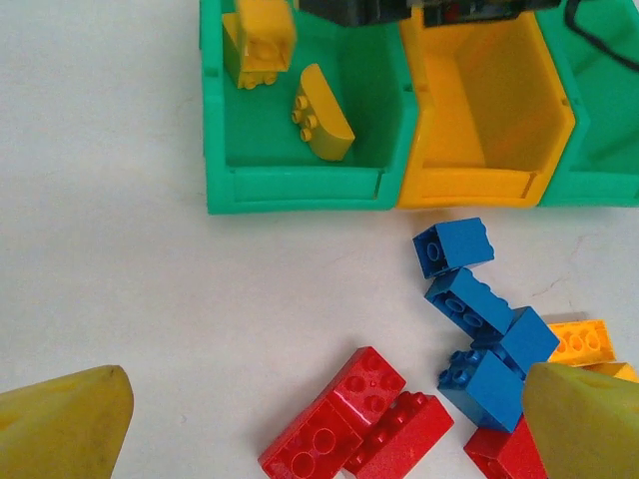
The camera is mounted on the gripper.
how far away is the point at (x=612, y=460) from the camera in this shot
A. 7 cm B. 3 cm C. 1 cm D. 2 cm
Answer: A. 7 cm
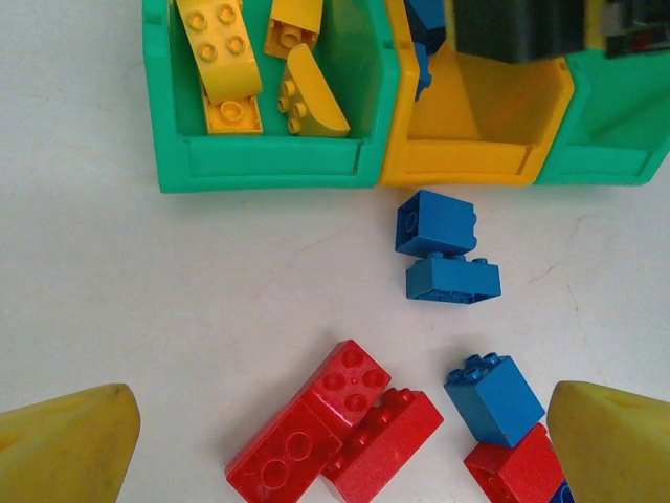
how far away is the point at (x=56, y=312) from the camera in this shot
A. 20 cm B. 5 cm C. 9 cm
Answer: A. 20 cm
